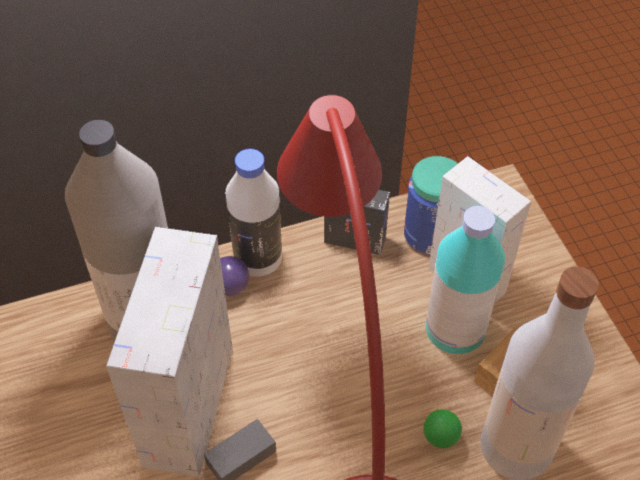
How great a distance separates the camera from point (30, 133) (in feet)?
4.496

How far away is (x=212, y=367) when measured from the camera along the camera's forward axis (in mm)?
970

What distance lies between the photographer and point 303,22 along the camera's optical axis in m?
1.385

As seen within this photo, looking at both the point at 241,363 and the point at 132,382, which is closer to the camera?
the point at 132,382

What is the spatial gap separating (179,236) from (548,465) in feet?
1.443

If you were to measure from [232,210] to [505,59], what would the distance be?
143.7 cm

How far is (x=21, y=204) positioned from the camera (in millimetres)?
1473

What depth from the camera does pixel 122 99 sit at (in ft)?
4.528

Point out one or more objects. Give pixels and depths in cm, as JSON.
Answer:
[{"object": "ball", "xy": [234, 275], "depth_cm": 108.1}]

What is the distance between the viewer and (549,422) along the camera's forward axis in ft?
2.871

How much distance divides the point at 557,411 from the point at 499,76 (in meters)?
1.534

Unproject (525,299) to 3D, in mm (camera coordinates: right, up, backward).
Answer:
(238, -69, -1111)

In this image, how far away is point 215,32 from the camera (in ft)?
4.408

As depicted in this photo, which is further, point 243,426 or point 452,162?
point 452,162

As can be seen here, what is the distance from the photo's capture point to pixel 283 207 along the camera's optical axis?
1.701 m

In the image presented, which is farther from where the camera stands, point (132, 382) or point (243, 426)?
point (243, 426)

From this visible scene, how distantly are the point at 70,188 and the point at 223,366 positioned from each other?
26.3cm

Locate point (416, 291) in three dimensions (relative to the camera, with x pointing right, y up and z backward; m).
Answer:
(0.112, -0.060, -1.118)
